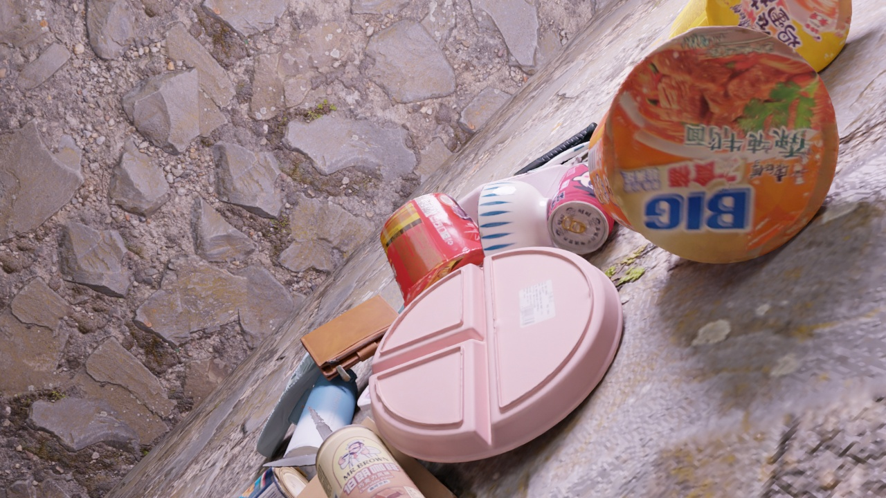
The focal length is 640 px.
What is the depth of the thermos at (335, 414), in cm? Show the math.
Edges: (351, 369), (304, 473)
Real span parallel to the image plane: about 14.1 cm
Span in the image = sqrt((351 - 304)^2 + (473 - 369)^2) = 114 px
Depth = focal length * real span / span in the image = 640 * 14.1 / 114 = 79.2 cm
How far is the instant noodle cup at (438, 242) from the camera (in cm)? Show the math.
Edges: (392, 272), (477, 224)
Real span parallel to the image plane: about 11.8 cm
Span in the image = sqrt((477 - 392)^2 + (272 - 224)^2) = 98 px
Depth = focal length * real span / span in the image = 640 * 11.8 / 98 = 77.1 cm
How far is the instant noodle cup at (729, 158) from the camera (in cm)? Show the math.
Edges: (590, 142), (839, 140)
Real span parallel to the image plane: about 17.9 cm
Span in the image = sqrt((839 - 590)^2 + (142 - 140)^2) = 249 px
Depth = focal length * real span / span in the image = 640 * 17.9 / 249 = 46.0 cm
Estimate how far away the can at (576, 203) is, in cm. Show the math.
Edges: (562, 176), (598, 249)
Real span parallel to the image plane: about 8.5 cm
Span in the image = sqrt((598 - 562)^2 + (249 - 176)^2) = 81 px
Depth = focal length * real span / span in the image = 640 * 8.5 / 81 = 67.2 cm
